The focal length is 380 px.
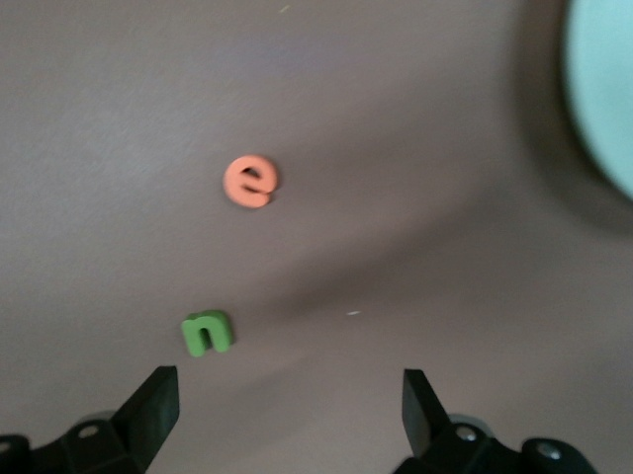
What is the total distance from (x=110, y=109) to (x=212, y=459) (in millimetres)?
220

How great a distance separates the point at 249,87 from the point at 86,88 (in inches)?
3.18

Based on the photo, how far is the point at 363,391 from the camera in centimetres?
23.9

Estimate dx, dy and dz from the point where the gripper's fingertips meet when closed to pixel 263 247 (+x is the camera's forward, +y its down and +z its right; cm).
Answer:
(4.9, -5.5, -2.0)

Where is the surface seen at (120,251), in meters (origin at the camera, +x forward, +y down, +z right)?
(0.210, 0.007, -0.109)

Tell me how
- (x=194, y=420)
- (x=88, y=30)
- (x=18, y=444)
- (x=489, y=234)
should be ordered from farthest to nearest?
(x=194, y=420) → (x=489, y=234) → (x=88, y=30) → (x=18, y=444)

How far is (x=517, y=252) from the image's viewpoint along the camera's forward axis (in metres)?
0.220

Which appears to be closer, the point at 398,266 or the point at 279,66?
the point at 279,66

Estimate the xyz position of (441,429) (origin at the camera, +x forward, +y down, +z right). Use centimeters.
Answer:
(11.1, 5.6, 3.6)

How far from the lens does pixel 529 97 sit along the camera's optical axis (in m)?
0.198

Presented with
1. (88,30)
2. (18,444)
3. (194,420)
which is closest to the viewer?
(18,444)

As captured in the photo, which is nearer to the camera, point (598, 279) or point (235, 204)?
point (235, 204)

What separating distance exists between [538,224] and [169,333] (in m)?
0.222

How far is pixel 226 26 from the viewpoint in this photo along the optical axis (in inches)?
7.26

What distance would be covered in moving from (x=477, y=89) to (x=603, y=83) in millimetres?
61

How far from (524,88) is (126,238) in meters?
0.226

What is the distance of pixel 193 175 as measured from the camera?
201mm

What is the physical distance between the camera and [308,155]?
201mm

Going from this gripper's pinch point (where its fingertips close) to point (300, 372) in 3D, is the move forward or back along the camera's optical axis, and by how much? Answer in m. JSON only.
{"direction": "forward", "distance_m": 0.070}

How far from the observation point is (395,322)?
228 millimetres

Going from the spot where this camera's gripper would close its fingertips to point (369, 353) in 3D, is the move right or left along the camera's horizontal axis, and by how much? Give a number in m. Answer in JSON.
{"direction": "right", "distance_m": 0.041}

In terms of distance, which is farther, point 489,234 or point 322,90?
point 489,234

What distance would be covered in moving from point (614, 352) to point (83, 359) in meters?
0.327

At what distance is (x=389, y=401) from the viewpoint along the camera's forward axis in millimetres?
241

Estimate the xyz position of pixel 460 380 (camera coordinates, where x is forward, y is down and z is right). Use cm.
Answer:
(24.0, 9.0, 8.9)

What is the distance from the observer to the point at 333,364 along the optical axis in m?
0.233

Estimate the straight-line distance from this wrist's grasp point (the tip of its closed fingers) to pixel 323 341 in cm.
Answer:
6.6
